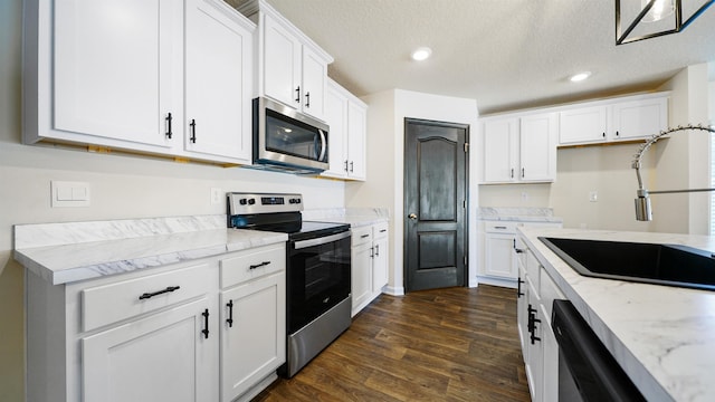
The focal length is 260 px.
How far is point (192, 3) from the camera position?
1402mm

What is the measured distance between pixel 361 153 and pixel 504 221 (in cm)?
201

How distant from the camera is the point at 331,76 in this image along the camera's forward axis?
113 inches

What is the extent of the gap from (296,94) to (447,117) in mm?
2063

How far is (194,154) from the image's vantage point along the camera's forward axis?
1441 mm

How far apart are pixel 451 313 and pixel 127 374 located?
7.90 ft

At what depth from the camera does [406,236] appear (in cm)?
310

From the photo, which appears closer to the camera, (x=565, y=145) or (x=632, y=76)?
(x=632, y=76)

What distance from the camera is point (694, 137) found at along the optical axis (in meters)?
2.50

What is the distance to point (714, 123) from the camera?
8.77ft

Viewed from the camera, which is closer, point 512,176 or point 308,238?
point 308,238

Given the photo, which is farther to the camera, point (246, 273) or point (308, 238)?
point (308, 238)

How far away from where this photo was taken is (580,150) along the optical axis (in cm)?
338

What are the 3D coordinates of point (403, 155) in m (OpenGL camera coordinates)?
(0.55, 0.53, -3.10)

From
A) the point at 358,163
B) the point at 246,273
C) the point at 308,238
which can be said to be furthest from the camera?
the point at 358,163

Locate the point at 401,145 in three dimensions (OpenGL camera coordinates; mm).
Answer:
(519, 650, -3090)

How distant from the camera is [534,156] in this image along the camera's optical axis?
11.0ft

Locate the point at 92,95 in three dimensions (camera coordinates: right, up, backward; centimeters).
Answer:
(-108, 43, -107)

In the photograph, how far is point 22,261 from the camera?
101 cm

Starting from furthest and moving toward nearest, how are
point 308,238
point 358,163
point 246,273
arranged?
point 358,163 > point 308,238 > point 246,273

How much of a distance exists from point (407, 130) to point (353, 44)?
1.17 meters

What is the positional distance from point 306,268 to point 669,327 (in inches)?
60.3

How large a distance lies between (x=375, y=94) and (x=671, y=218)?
338 centimetres
